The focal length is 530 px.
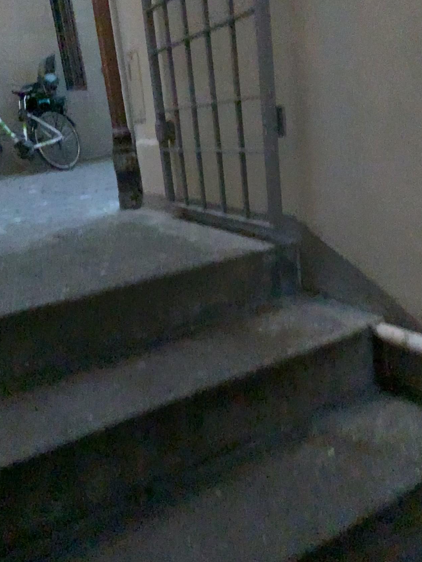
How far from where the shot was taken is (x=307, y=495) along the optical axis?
1.02 m

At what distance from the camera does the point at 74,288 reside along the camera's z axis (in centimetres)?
133

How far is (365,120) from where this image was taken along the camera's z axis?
4.12 ft

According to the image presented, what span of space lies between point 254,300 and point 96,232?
667 millimetres

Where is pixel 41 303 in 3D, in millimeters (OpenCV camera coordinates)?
(-400, 52, 1264)

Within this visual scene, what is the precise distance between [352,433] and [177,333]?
49cm

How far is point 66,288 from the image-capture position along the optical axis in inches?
52.3

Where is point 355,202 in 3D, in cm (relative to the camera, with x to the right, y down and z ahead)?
(37, -20, 136)

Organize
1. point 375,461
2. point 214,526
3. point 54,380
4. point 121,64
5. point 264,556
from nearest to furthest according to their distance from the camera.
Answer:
point 264,556
point 214,526
point 375,461
point 54,380
point 121,64

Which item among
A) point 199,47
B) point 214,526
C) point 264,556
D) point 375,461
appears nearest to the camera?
point 264,556

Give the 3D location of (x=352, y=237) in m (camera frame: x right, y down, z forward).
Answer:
(0.38, -0.11, 1.41)

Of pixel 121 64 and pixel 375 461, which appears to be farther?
pixel 121 64

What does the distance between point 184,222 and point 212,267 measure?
558 millimetres

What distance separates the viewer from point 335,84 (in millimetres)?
1310

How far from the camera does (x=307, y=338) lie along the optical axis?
51.1 inches

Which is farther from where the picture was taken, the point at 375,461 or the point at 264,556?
the point at 375,461

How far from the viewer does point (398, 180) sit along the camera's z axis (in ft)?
3.99

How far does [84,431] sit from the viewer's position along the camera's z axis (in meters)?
1.05

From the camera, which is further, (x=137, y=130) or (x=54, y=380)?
(x=137, y=130)

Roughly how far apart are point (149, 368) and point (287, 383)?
1.08 ft

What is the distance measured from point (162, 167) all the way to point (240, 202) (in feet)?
1.99

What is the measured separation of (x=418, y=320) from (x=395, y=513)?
1.46ft

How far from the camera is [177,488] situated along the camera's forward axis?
1.07 meters
